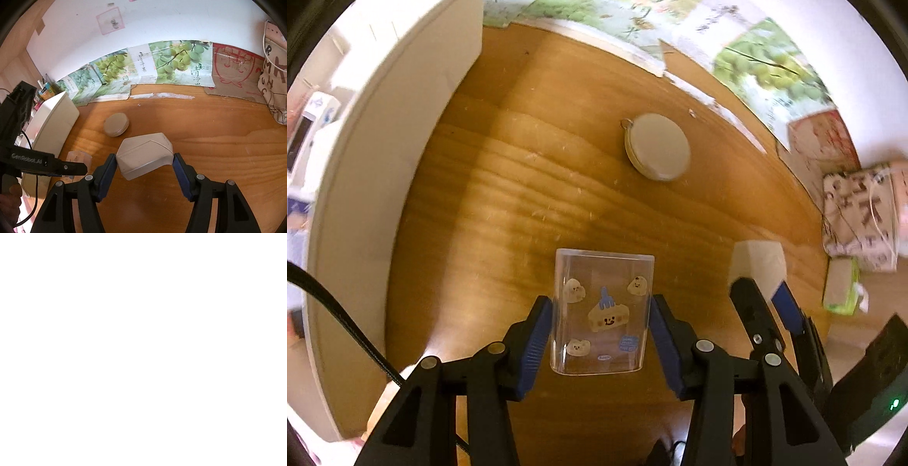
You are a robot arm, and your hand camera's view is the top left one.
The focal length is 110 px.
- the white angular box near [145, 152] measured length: 5.8 cm
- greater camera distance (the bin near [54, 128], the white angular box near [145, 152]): The bin
